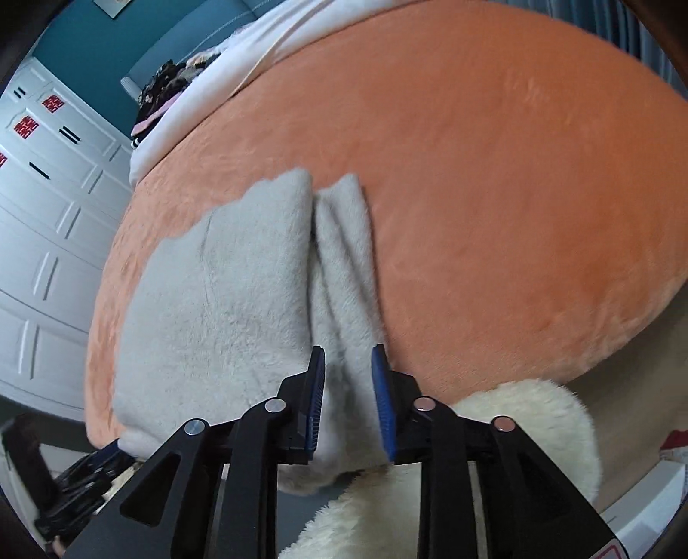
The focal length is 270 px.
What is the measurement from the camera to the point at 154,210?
544mm

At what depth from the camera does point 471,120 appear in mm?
220

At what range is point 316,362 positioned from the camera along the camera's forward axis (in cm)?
10.6

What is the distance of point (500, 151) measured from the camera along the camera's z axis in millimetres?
192

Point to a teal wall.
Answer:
(108, 38)

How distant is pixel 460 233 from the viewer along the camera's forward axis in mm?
180

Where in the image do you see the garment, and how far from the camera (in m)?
[224, 301], 0.171 m

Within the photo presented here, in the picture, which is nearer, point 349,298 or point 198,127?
point 349,298

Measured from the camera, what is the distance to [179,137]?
0.777 metres

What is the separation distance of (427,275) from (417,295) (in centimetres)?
1.6

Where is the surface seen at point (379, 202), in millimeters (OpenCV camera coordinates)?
(28, -75, 222)

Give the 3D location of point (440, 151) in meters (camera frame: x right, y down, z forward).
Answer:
(0.088, -0.131, 0.218)

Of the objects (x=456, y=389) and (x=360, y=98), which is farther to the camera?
(x=360, y=98)

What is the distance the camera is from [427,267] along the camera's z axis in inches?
7.13

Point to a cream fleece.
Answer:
[552,426]

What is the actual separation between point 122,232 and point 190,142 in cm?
38.8

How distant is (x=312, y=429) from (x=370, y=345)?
75 mm

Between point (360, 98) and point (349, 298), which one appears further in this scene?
point (360, 98)

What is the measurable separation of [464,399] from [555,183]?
188mm

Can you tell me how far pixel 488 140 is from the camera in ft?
0.661
